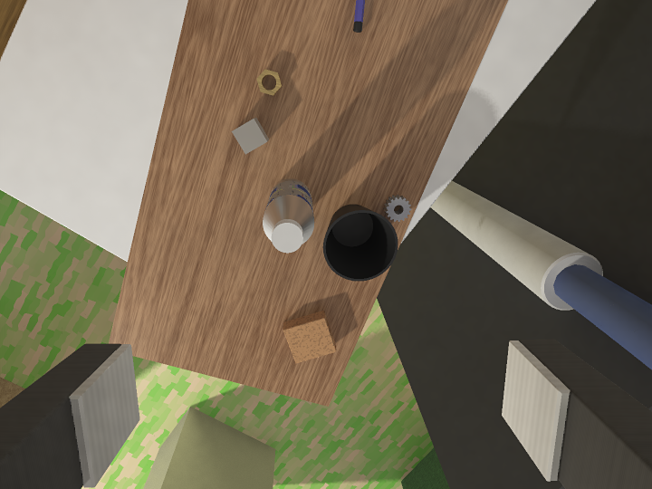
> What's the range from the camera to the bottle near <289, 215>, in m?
0.408 metres.
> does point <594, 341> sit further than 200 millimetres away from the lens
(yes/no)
Yes.
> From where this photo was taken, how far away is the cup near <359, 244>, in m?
0.565 metres.
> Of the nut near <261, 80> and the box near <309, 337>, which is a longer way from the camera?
The box.
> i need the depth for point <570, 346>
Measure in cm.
57.4 centimetres.
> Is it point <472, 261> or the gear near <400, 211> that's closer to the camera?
The gear near <400, 211>.
